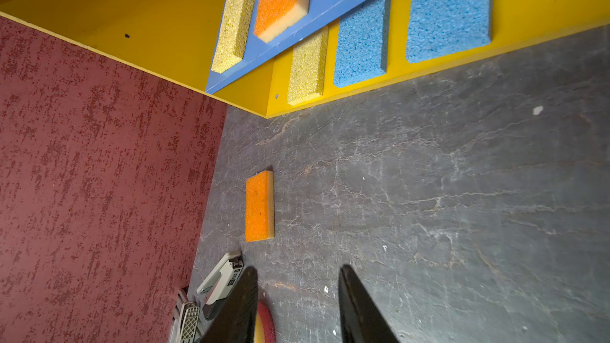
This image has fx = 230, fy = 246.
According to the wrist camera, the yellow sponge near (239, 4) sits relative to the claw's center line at 11.1 centimetres up.
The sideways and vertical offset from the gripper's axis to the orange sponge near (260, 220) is 6.3 centimetres to the left and 21.1 centimetres down.
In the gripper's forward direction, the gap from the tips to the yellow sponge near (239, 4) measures 32.1 centimetres.
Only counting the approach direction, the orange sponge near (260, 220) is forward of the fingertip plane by 26.1 centimetres.
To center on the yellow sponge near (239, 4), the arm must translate left.
